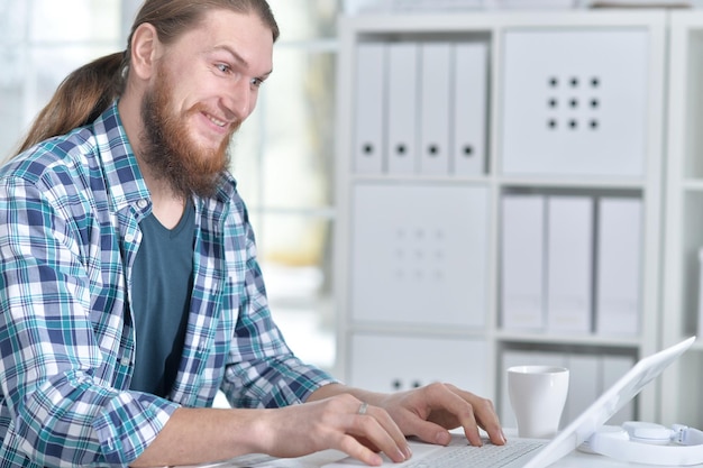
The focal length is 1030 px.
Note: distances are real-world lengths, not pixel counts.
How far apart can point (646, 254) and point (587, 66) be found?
52cm

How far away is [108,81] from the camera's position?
5.55 feet

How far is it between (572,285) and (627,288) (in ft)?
0.46

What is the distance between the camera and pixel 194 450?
1221 mm

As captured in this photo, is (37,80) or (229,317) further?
(37,80)

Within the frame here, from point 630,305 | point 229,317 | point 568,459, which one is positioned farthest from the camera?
point 630,305

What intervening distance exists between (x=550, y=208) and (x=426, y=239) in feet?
1.13

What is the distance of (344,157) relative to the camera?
287 cm

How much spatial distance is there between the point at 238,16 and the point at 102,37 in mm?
2355

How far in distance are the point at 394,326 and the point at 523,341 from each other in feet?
1.33

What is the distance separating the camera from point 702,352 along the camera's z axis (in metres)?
2.83

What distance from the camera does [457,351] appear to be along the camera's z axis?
9.16ft

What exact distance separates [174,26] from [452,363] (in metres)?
1.46

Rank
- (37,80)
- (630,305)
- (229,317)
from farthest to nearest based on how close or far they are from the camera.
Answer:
(37,80) > (630,305) > (229,317)

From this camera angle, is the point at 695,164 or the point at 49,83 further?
the point at 49,83

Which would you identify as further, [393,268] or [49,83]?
[49,83]

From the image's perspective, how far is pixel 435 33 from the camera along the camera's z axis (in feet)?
10.2

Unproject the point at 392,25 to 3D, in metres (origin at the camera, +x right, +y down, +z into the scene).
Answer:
(0.11, -0.58, 2.86)

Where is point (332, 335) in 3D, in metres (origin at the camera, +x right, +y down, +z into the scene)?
(-0.07, 0.38, 3.84)

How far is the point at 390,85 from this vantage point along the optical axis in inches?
111

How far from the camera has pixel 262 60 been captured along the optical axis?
162cm

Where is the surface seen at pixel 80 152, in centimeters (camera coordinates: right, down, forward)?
(-39, -12, 147)

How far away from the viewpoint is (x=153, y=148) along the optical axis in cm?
159
